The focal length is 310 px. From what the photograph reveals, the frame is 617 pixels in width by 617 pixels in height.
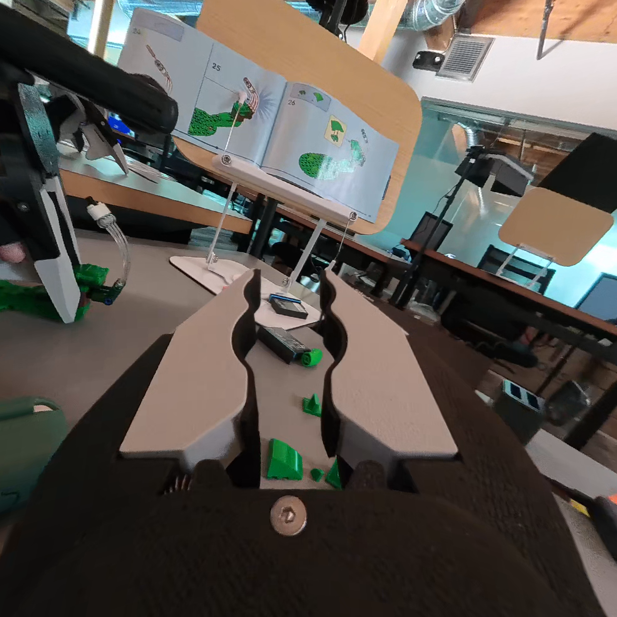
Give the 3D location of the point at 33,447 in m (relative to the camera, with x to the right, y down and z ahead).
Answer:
(-0.115, 0.057, 0.124)

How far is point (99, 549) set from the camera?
46 mm

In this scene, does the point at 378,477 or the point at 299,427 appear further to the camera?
the point at 299,427

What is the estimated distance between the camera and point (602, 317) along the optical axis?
1.909 meters

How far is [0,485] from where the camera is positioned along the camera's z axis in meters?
0.111

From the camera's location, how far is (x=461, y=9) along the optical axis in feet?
10.473

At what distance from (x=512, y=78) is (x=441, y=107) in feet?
2.206

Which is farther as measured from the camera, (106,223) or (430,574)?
(106,223)

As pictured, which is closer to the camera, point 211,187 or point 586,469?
point 586,469

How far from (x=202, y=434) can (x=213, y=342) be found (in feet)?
0.101

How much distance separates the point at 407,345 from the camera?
9.3 cm

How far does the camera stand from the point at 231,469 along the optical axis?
182mm

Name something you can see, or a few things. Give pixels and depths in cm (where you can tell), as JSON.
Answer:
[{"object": "wooden book stand", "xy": [321, 43], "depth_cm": 41.3}, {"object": "clear curved tube", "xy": [127, 258]}, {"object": "sloped brick", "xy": [283, 458], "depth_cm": 19.7}, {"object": "open instruction booklet", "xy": [261, 127], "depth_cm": 39.5}]

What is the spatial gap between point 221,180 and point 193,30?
206.2 cm

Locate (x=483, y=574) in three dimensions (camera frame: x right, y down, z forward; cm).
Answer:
(2.4, 3.7, 4.7)

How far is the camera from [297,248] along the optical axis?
8.625 ft

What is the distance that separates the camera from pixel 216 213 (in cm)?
59.9

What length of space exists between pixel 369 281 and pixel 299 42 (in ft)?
7.989
